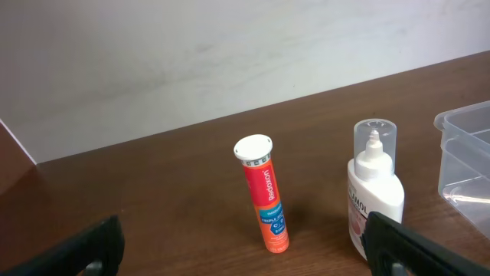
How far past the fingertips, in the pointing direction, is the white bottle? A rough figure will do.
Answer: That'd be 0.09m.
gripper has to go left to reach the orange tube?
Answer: No
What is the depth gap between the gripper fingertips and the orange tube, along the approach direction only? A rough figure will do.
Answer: Roughly 0.12m.
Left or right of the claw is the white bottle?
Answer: It's right for the white bottle.
